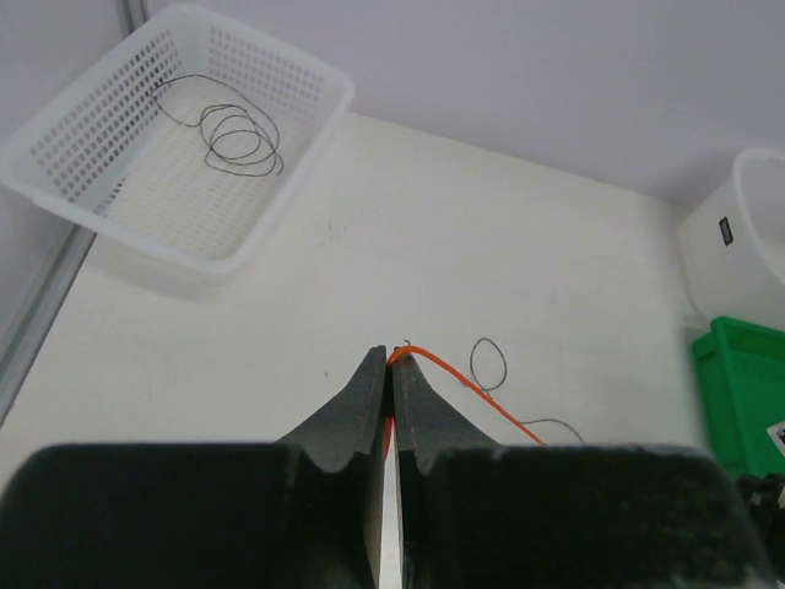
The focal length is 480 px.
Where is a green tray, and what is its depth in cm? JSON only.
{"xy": [748, 373], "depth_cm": 69.2}
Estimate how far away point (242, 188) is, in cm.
64.3
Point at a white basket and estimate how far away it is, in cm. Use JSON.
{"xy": [99, 160], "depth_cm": 58.6}
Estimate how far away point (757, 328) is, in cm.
65.1
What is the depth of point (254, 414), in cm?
51.9
